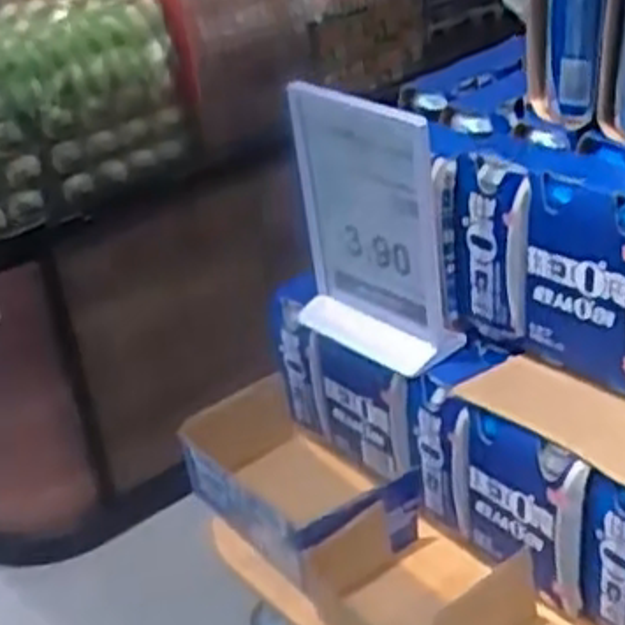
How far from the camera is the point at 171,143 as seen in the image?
1.967 metres

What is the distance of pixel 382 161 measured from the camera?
853mm

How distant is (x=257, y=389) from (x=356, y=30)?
115.5cm

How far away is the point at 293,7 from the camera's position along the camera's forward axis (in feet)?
6.549

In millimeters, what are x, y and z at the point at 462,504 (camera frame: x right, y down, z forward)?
(130, 166, 919)

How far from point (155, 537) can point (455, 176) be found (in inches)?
45.85

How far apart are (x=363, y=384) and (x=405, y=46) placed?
1394 mm

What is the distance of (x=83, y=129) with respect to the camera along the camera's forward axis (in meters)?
1.986

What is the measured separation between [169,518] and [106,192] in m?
0.581

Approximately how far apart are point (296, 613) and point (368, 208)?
1.167 feet

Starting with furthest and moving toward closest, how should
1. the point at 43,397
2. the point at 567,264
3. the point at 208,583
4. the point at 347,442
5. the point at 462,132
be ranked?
the point at 43,397 > the point at 208,583 > the point at 347,442 > the point at 462,132 > the point at 567,264

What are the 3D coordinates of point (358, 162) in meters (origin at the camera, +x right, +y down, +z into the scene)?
(0.038, -0.123, 0.898)

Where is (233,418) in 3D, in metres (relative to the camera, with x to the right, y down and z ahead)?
(-0.077, 0.102, 1.042)

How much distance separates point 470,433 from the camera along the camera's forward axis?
874mm

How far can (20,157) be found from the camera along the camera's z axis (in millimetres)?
1788

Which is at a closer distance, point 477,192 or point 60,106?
point 477,192

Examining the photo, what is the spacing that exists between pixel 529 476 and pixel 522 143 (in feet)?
0.919

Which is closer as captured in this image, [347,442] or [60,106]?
[347,442]

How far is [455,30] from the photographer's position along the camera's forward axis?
2164mm

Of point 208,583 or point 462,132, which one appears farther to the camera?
point 208,583

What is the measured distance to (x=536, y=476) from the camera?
820mm

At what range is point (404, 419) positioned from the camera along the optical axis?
0.940 m

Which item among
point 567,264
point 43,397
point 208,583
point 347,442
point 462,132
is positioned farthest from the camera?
point 43,397
